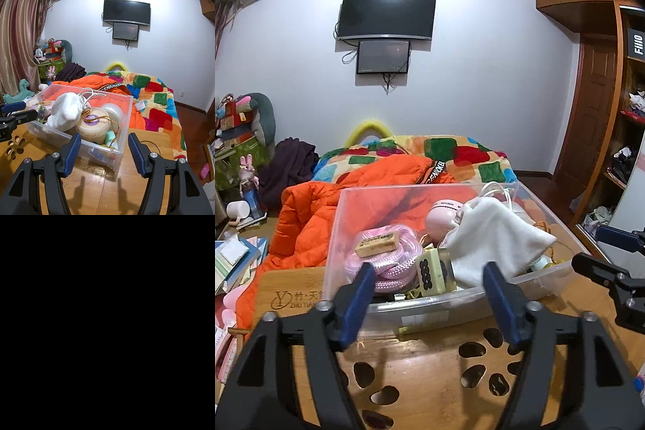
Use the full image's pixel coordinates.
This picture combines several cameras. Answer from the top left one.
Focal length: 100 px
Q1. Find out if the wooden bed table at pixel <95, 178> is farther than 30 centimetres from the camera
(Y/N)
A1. N.

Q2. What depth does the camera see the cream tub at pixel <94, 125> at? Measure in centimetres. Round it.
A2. 17 centimetres.

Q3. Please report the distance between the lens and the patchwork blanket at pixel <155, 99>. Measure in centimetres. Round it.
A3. 64 centimetres.

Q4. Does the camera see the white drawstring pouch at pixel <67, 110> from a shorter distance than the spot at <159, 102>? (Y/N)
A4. Y.

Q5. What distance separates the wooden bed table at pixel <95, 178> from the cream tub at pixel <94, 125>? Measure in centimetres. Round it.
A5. 10 centimetres.

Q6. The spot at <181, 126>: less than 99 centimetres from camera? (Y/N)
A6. N.

